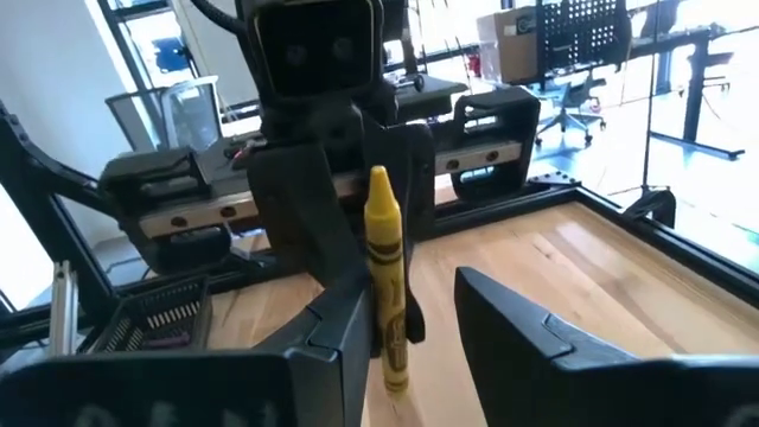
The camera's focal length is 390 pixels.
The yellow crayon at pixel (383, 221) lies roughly 3.1 cm from the fingertips.
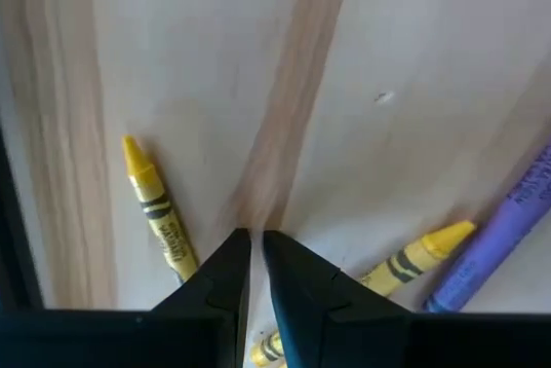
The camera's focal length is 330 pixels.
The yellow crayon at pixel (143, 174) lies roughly 4.5 cm from the fingertips.
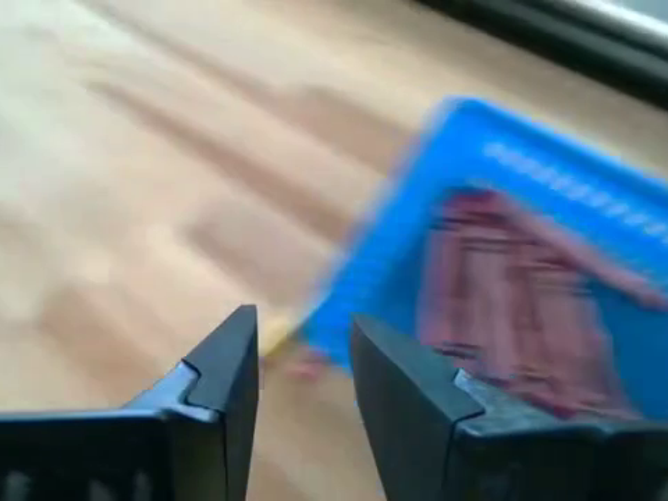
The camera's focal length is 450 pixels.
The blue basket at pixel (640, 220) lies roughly 13.9 cm from the fingertips.
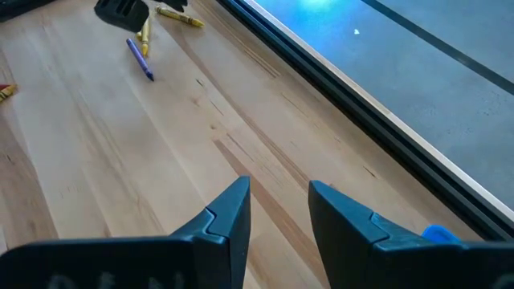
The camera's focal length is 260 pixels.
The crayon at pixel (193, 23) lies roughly 35.9 cm from the fingertips.
